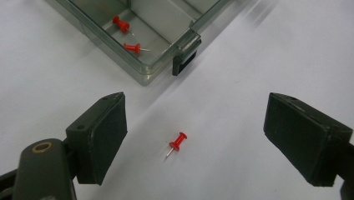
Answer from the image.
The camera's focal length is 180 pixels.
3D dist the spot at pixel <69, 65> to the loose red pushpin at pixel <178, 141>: 104 mm
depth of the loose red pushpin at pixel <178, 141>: 139 mm
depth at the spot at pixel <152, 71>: 115 mm
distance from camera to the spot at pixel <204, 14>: 128 mm
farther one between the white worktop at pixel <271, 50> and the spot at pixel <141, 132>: the white worktop at pixel <271, 50>
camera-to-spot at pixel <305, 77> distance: 186 mm
